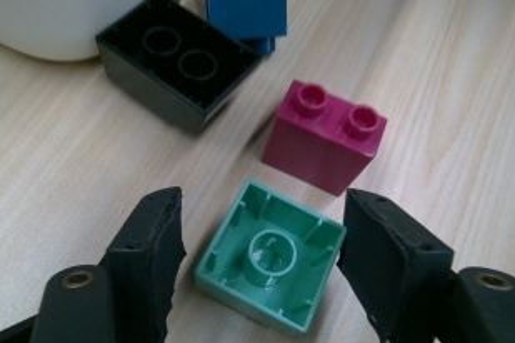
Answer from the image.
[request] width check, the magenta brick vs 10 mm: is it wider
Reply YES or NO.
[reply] YES
